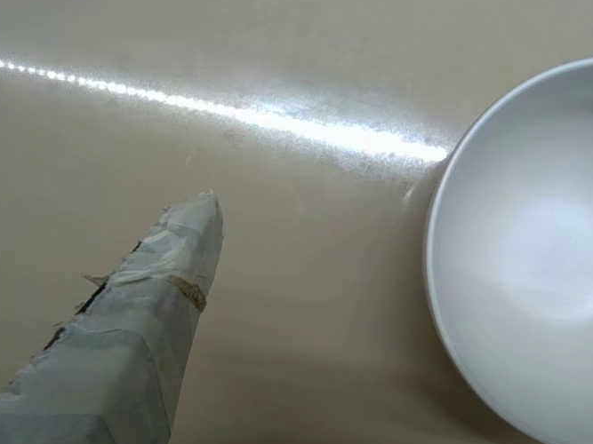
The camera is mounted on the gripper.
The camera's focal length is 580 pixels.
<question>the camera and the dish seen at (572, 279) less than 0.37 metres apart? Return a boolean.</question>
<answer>true</answer>
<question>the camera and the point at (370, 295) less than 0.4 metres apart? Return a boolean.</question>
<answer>true</answer>
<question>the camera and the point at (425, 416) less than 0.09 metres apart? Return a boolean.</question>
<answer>false</answer>
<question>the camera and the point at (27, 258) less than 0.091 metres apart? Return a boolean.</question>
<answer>false</answer>
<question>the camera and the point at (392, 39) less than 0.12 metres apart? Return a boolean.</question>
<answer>false</answer>
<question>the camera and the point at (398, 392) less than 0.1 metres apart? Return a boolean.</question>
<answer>false</answer>
